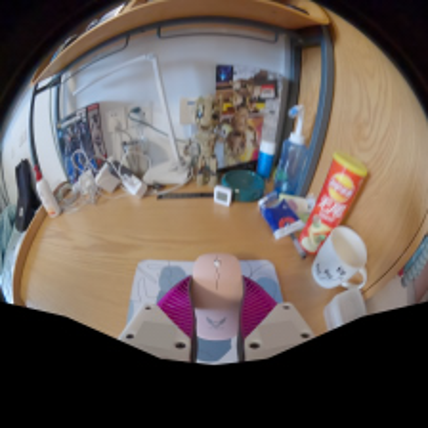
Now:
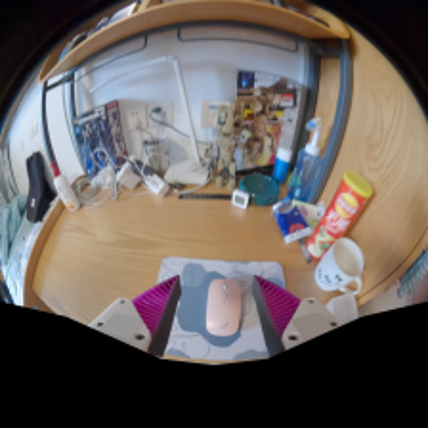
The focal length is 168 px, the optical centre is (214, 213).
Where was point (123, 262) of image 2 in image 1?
[98, 267]
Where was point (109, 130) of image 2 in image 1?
[90, 133]
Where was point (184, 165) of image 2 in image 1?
[164, 165]
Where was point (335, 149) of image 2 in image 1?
[321, 136]
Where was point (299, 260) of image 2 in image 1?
[292, 257]
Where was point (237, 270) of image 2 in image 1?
hidden
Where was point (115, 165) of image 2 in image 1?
[94, 168]
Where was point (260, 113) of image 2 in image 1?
[241, 106]
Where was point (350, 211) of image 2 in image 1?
[346, 193]
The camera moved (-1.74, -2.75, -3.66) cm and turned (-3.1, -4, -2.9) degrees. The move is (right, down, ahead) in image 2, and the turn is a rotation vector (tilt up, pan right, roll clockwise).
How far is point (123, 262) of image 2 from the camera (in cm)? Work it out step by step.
Match in image 1: (98, 267)
Lens distortion: too large to triangulate
Estimated depth ≈ 33.6 cm
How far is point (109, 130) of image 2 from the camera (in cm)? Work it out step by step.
Match in image 1: (90, 133)
Lens distortion: too large to triangulate
Estimated depth ≈ 44.4 cm
